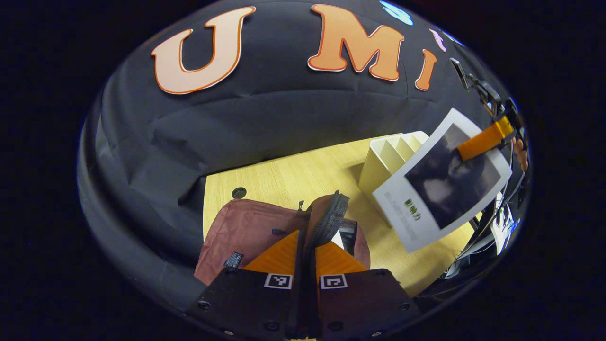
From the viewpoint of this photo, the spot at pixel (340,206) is 13.5 cm away.
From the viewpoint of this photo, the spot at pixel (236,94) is 34.0 cm away.
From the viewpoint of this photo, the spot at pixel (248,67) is 28.0 cm away.
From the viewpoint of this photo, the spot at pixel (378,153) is 46.5 cm away.
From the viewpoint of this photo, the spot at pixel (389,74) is 37.6 cm away.
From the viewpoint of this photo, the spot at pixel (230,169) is 61.4 cm away.
